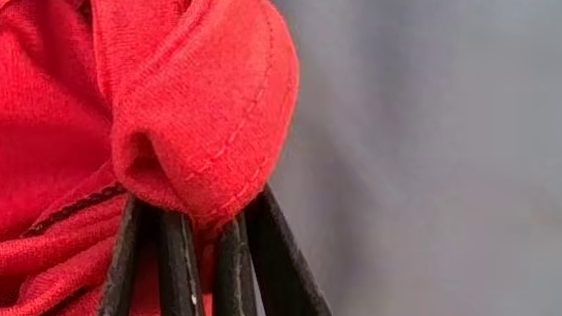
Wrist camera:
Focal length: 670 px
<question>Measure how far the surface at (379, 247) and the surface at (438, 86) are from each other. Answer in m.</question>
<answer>Approximately 0.077 metres</answer>
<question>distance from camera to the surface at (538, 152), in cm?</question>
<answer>Approximately 33.7 centimetres</answer>
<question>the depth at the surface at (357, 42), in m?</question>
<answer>Approximately 0.308 metres</answer>
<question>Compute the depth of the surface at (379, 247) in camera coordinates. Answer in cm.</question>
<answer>Approximately 30.7 centimetres</answer>
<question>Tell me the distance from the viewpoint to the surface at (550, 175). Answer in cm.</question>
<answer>Approximately 33.9 centimetres</answer>
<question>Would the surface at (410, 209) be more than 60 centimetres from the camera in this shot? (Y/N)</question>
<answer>N</answer>
